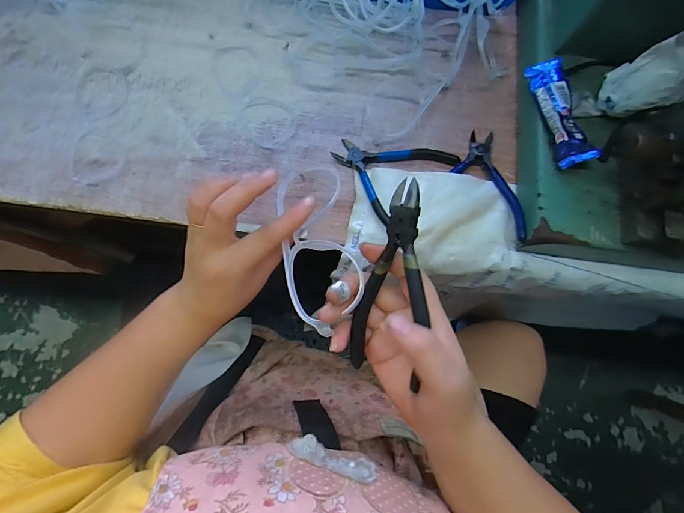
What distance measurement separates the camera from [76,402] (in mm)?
269

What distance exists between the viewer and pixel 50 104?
367 millimetres

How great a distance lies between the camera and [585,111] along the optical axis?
1.117ft

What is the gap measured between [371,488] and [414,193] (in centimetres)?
20.6

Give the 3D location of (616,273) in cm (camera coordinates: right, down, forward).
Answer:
(26.5, 1.6, 34.3)

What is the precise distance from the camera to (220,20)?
398 mm

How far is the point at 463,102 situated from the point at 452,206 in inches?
5.11

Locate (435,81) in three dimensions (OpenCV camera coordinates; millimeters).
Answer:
(100, -188, 380)

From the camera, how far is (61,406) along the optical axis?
268 millimetres

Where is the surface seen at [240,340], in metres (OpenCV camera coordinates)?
(-0.140, 0.115, 0.485)

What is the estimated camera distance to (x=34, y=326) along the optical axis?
101.4cm

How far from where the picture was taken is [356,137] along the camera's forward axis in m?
0.37

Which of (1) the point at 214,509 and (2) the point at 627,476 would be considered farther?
(2) the point at 627,476

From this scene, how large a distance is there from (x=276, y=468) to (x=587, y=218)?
33.1 centimetres

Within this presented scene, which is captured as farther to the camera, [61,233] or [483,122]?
[61,233]

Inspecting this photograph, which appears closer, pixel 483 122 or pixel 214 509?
pixel 214 509

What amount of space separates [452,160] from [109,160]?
0.35m

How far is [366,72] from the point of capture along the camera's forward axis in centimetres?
39.0

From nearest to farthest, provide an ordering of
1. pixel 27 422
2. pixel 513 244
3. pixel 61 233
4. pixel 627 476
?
pixel 27 422 → pixel 513 244 → pixel 61 233 → pixel 627 476

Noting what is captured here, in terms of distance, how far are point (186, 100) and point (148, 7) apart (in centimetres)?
13.1

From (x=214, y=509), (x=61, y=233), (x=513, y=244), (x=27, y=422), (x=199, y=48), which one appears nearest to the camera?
(x=214, y=509)

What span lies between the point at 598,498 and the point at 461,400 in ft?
3.90

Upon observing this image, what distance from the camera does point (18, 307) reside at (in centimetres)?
102.6
